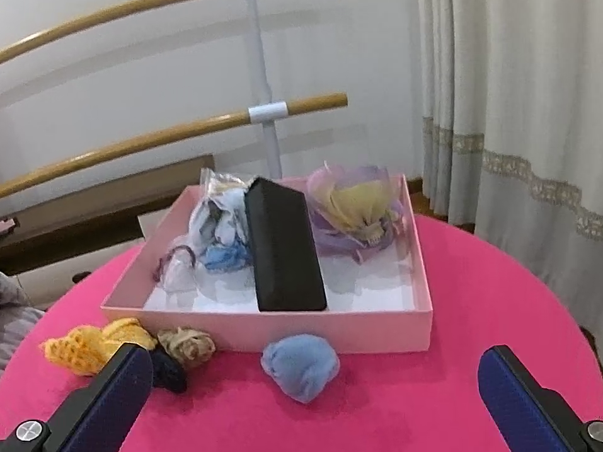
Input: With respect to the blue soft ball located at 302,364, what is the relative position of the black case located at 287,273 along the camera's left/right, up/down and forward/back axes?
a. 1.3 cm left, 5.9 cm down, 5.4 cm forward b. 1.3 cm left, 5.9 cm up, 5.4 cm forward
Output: b. 1.3 cm left, 5.9 cm up, 5.4 cm forward
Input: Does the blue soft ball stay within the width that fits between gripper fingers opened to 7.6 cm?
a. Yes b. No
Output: a. Yes
